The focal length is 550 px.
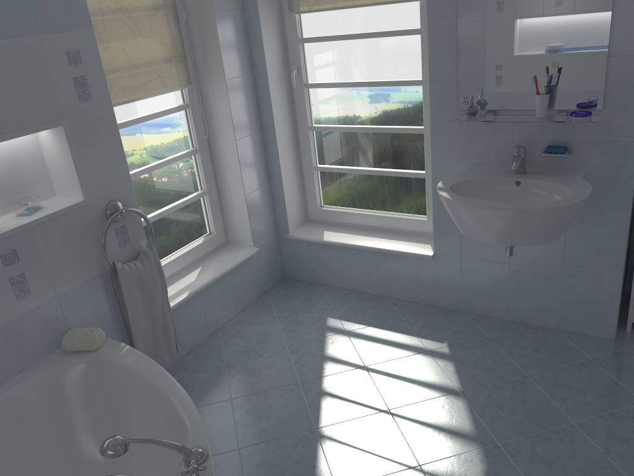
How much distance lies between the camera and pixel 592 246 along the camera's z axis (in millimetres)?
2563

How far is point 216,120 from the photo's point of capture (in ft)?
10.3

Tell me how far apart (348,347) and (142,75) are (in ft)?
5.66

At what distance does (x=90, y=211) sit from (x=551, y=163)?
2.07 meters

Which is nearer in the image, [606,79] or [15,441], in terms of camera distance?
[15,441]

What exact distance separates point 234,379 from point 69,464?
2.72 feet

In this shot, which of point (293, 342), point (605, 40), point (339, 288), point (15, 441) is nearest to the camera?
point (15, 441)

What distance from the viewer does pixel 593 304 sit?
8.76 feet

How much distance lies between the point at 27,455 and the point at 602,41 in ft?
9.10

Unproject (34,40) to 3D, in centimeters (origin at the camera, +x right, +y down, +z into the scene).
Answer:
(-107, -74, 207)

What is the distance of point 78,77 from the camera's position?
88.4 inches

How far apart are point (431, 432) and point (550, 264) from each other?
105 cm

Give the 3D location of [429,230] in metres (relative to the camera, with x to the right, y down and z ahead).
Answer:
(0.66, -0.04, 3.20)

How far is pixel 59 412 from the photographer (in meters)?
2.18

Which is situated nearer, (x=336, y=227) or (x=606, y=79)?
(x=606, y=79)

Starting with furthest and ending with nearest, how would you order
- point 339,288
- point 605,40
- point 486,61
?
1. point 339,288
2. point 486,61
3. point 605,40

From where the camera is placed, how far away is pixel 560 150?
239 centimetres

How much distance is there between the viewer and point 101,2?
248 centimetres

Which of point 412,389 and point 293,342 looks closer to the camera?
point 412,389

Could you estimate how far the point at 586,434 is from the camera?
2.16 metres

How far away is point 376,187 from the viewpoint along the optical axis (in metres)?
3.29

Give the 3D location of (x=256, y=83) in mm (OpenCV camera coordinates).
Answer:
(-351, -896, 3196)

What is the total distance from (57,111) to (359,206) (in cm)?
181
